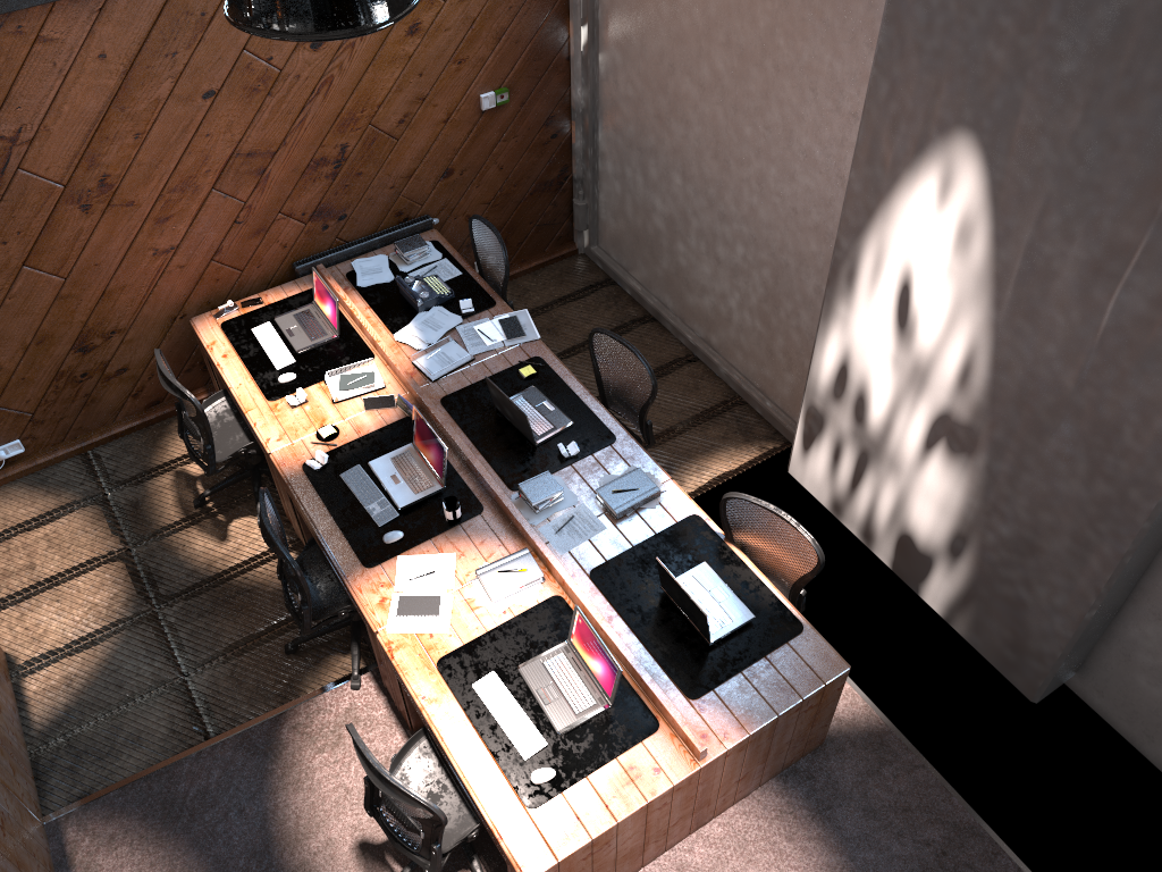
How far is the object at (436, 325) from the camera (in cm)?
623.5
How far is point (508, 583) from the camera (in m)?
4.87
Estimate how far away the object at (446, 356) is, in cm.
601.2
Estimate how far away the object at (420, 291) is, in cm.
639.9
